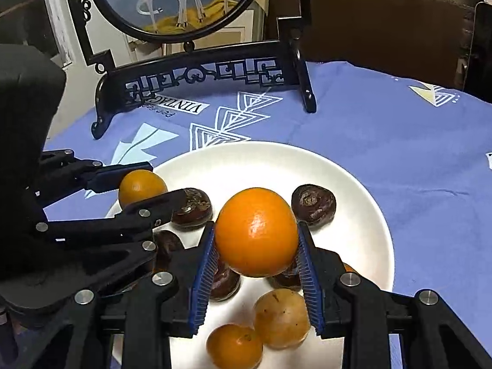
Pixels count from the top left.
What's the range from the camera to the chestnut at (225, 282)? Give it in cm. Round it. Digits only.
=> 18
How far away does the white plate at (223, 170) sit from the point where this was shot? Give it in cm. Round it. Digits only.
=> 29
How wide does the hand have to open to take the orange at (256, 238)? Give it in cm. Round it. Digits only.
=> 3
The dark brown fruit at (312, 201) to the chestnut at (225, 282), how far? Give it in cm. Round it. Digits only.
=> 10
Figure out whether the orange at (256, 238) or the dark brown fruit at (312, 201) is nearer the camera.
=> orange
